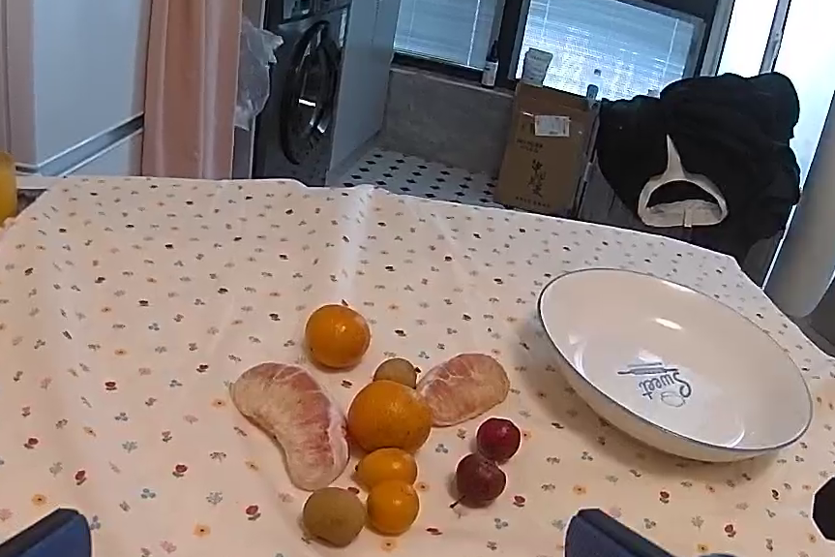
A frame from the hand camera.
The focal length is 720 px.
In three-dimensional space, how far apart are the red fruit @ [496, 433] and the small brown round fruit @ [330, 516]? Reply in plain English.
Just about 11 cm.
Can you measure the large white plate @ [674, 367] to the long curved peeled pomelo segment @ [282, 398]? Reply in plain English.
Somewhere around 29 cm.
Looking at the long curved peeled pomelo segment @ [282, 398], how wide is it? Reply in plain English.
Looks like 4 cm.
